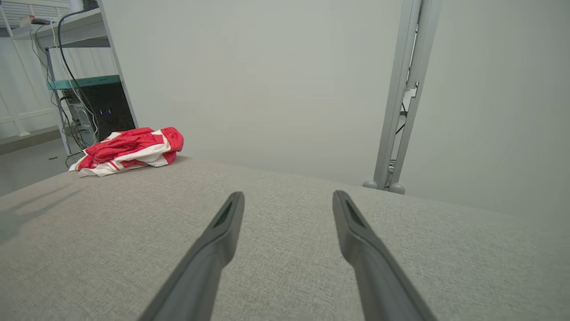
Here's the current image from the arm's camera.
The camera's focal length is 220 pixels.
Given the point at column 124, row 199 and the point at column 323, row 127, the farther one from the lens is the point at column 323, row 127.
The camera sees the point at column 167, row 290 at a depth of 6.2cm.
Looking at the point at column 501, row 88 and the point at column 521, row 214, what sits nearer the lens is the point at column 501, row 88.
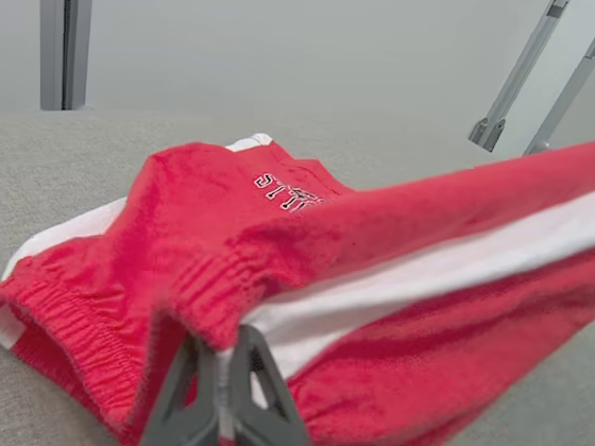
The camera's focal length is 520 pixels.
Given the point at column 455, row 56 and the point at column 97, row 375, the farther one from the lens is the point at column 455, row 56.
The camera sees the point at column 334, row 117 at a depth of 62.6cm.
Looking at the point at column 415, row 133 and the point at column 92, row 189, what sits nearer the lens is the point at column 92, row 189.
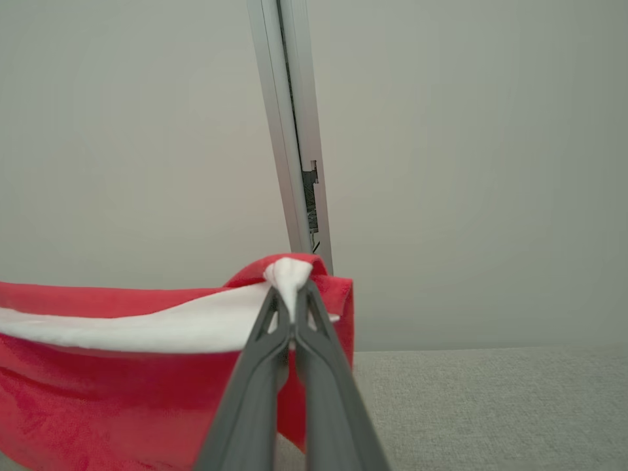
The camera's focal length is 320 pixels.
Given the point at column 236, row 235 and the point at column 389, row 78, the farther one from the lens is the point at column 236, row 235.
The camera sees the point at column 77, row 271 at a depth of 65.0cm.
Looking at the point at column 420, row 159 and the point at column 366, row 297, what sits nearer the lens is the point at column 420, row 159.
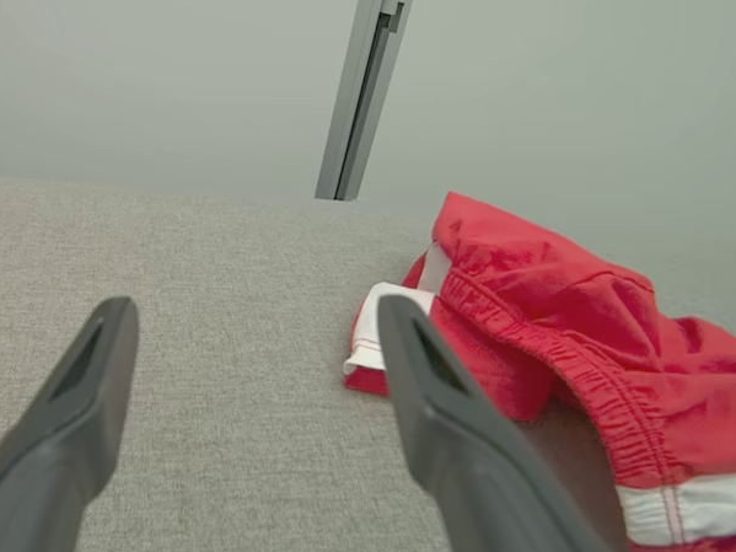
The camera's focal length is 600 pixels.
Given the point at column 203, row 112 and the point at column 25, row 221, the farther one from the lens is the point at column 203, row 112.
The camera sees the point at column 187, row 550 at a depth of 19.7cm.
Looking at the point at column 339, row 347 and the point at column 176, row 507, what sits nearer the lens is the point at column 176, row 507.
